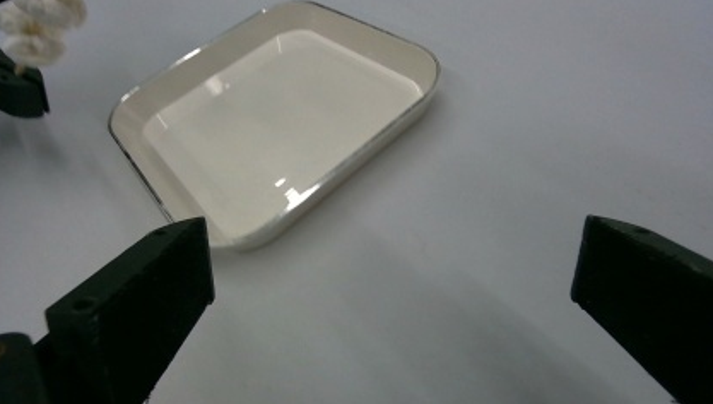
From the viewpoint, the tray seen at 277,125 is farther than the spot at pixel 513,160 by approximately 38 mm.
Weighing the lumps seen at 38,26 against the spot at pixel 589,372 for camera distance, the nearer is the spot at pixel 589,372.
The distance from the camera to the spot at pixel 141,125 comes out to 226 mm.
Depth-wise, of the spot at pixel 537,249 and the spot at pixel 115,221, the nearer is the spot at pixel 537,249.
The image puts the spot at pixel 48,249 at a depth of 186 mm.
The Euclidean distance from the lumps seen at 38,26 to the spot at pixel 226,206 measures 105 mm.
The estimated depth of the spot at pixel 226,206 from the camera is 178 mm.
